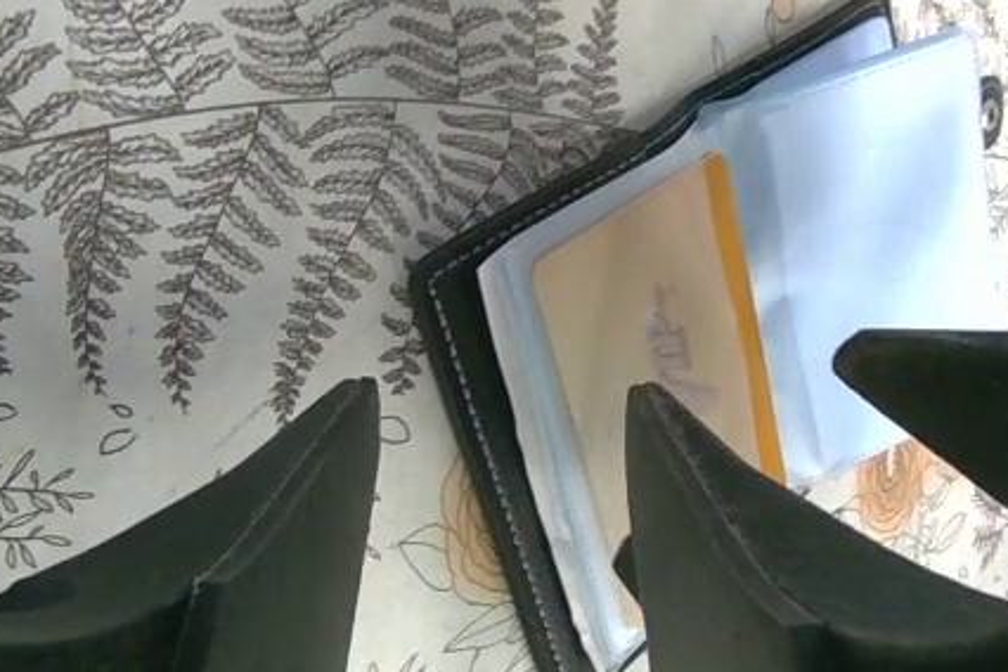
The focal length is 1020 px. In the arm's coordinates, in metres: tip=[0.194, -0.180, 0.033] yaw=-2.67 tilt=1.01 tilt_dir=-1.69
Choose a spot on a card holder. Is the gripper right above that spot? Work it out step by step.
Card holder: at (448, 299)
Where the gripper would land: (390, 373)
Error right in the picture ≈ 0.007 m
Error up in the picture ≈ 0.012 m
Picture right, in the arm's axes = (cos(yaw), sin(yaw)) = (cos(-2.67), sin(-2.67)) = (-0.891, -0.454)
Picture up, in the arm's axes = (-sin(yaw), cos(yaw)) = (0.454, -0.891)
Move = error right × picture right + error up × picture up = 0.007 × (-0.891, -0.454) + 0.012 × (0.454, -0.891) = (-0.001, -0.014) m
New position = tip + move = (0.194, -0.180) + (-0.001, -0.014) = (0.193, -0.194) m
Length of the move = √((-0.001)² + (-0.014)²) = 0.014 m
Lined up (within 0.02 m)? 0.014 < 0.02, so yes
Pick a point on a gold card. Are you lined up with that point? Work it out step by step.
Gold card: at (642, 287)
Where the gripper would land: (390, 373)
Error right in the picture ≈ 0.048 m
Error up in the picture ≈ 0.011 m
Picture right, in the arm's axes = (cos(yaw), sin(yaw)) = (cos(-2.67), sin(-2.67)) = (-0.891, -0.454)
Picture up, in the arm's axes = (-sin(yaw), cos(yaw)) = (0.454, -0.891)
Move = error right × picture right + error up × picture up = 0.048 × (-0.891, -0.454) + 0.011 × (0.454, -0.891) = (-0.038, -0.032) m
New position = tip + move = (0.194, -0.180) + (-0.038, -0.032) = (0.156, -0.212) m
Length of the move = √((-0.038)² + (-0.032)²) = 0.050 m
Lined up (within 0.02 m)? 0.050 ≥ 0.02, so no
